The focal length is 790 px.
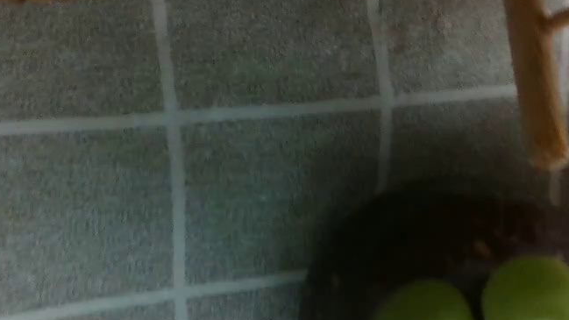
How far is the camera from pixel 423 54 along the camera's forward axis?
191 mm

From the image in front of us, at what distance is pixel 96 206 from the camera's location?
0.546 ft

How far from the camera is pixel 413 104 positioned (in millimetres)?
190

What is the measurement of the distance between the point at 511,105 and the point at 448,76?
0.019 m

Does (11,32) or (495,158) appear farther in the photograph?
(495,158)

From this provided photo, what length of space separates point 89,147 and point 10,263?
0.096 ft

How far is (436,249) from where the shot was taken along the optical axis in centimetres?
14.8

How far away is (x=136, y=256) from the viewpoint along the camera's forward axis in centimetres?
17.0

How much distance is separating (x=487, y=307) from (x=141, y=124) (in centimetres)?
8.0

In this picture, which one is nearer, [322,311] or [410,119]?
[322,311]

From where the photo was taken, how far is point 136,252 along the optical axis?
0.556 ft

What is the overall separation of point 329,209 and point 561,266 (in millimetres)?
58

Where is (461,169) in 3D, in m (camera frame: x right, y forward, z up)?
(0.043, 0.195, -0.003)

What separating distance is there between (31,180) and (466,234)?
0.288ft

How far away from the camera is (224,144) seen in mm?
175

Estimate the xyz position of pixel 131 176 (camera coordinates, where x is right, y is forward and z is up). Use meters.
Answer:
(-0.033, 0.169, -0.004)

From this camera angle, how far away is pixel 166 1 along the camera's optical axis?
0.170 m

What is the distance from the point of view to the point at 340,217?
0.185m

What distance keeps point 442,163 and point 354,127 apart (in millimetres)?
24

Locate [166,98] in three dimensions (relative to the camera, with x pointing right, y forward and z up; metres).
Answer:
(-0.025, 0.171, 0.013)
